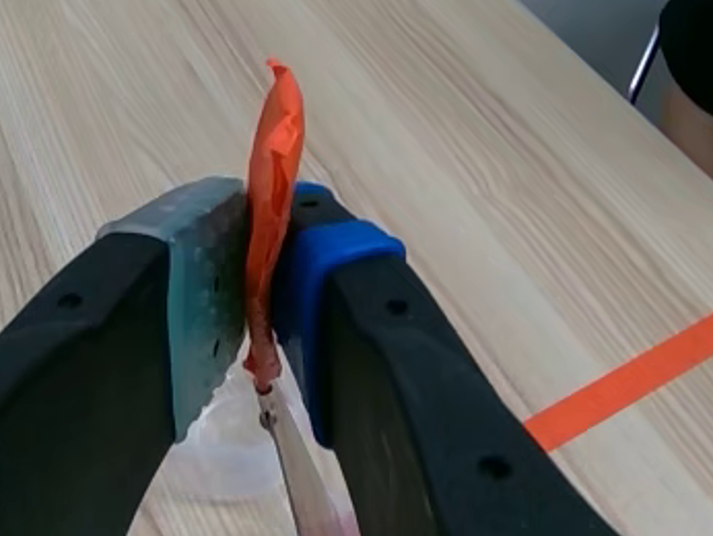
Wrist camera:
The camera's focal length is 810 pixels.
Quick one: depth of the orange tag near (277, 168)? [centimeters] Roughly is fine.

11

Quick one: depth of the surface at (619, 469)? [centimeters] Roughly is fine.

43

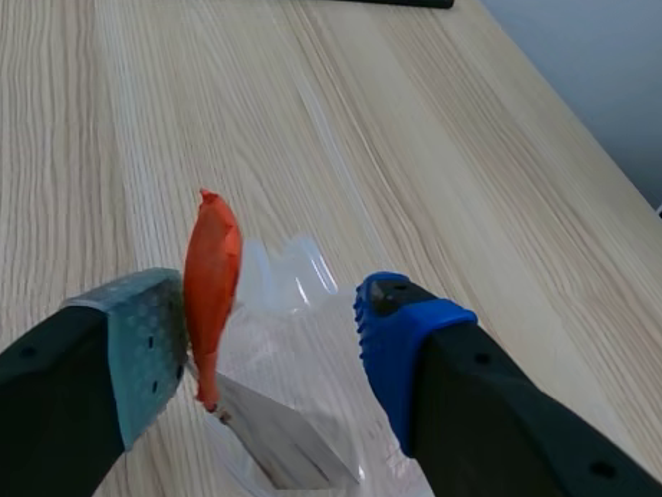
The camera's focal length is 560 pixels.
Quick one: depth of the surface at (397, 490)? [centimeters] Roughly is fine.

27

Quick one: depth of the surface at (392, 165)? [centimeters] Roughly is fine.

42

